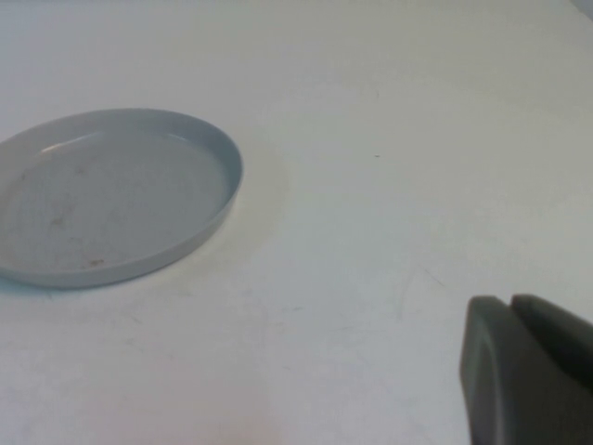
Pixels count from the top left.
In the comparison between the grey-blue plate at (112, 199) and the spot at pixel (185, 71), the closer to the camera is the grey-blue plate at (112, 199).
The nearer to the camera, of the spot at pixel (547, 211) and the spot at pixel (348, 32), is the spot at pixel (547, 211).
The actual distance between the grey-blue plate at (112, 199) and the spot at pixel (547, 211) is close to 31.4 centimeters.
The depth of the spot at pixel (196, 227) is 38.7 centimeters.
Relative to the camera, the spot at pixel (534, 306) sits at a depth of 11.0 centimeters.
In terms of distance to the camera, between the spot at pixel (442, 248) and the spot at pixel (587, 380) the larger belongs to the spot at pixel (442, 248).
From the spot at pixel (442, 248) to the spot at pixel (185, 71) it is 35.0 centimeters.
